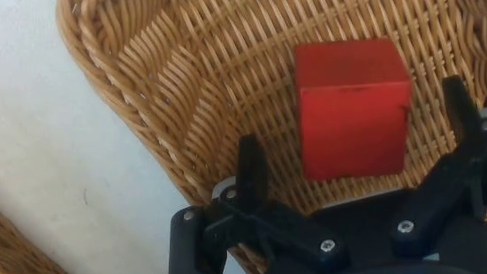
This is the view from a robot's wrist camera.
### is the cube over 3 in wide
True or false?
False

### Depth reading at the cube? Reply in plain English.
Close to 9.3 in.

